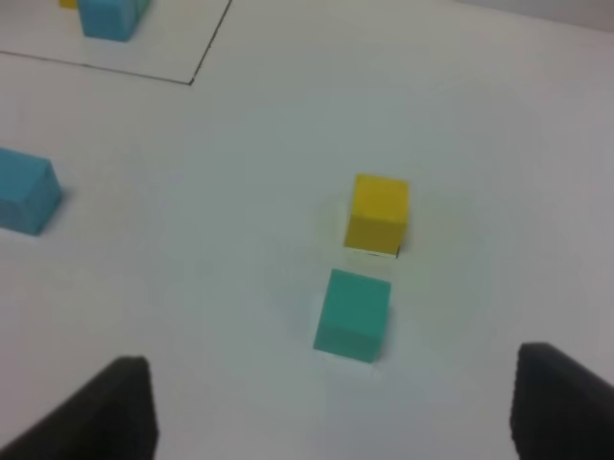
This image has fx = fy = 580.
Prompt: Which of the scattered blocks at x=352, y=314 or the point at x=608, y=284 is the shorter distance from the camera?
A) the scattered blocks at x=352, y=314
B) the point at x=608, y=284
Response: A) the scattered blocks at x=352, y=314

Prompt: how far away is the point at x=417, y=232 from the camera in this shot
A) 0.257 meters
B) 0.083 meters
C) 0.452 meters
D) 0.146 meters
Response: C) 0.452 meters

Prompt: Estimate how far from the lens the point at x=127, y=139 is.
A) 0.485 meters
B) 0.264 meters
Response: A) 0.485 meters

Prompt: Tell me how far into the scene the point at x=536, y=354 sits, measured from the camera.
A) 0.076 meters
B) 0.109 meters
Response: B) 0.109 meters

